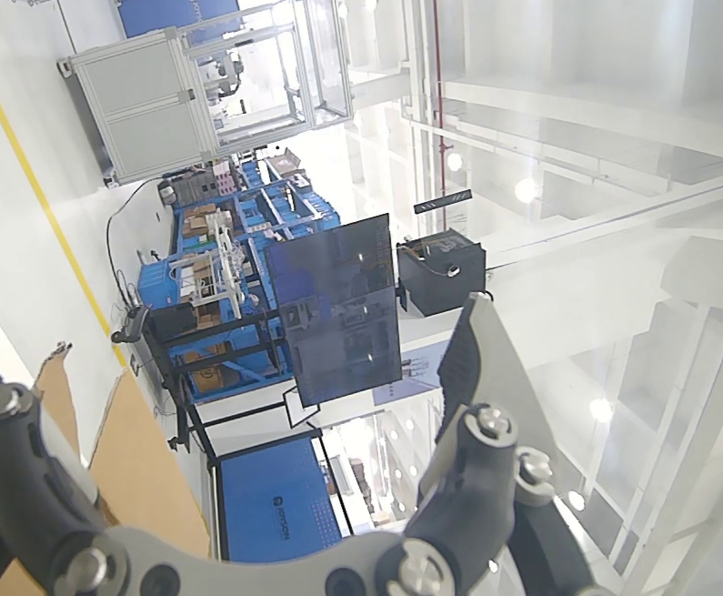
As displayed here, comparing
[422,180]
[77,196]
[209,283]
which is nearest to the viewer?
[77,196]

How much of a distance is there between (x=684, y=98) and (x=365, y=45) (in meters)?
5.064

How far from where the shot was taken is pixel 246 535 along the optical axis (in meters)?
3.473

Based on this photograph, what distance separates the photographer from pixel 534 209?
19.121 ft

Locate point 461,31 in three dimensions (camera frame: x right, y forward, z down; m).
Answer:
(1.414, 6.343, -3.740)

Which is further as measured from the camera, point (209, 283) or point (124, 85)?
point (209, 283)

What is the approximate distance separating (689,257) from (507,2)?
3446mm

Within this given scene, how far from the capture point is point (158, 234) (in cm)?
423.4

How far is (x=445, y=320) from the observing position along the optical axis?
4137mm

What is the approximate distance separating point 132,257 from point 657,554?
5.768 meters

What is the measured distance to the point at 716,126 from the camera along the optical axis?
3.983 metres

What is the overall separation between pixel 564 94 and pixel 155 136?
4429mm

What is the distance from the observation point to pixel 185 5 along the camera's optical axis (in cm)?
497.9

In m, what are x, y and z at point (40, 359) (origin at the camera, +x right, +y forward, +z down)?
(-1.246, 1.480, 0.254)

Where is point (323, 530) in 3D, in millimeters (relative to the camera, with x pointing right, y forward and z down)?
(-294, 3504, 1843)

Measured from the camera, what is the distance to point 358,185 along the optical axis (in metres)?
7.823

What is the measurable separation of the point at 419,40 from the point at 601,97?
9.717 ft

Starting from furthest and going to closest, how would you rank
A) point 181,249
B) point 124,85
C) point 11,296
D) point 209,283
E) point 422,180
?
point 422,180 → point 181,249 → point 209,283 → point 124,85 → point 11,296

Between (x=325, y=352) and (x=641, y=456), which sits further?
(x=641, y=456)

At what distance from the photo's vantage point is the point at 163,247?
4.320 metres

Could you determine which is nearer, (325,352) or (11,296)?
(11,296)

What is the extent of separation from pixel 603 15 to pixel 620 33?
26.4 centimetres

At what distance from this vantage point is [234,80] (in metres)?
3.222
